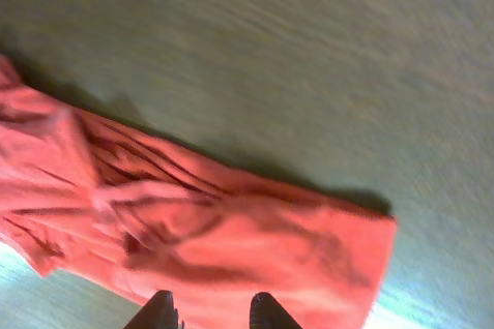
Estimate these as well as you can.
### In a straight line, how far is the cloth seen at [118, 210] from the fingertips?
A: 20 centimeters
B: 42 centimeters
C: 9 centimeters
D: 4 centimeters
A: 20 centimeters

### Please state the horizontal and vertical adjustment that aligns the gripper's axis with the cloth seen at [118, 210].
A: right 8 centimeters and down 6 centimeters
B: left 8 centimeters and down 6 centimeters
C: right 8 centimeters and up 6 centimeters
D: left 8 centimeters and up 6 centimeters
B: left 8 centimeters and down 6 centimeters

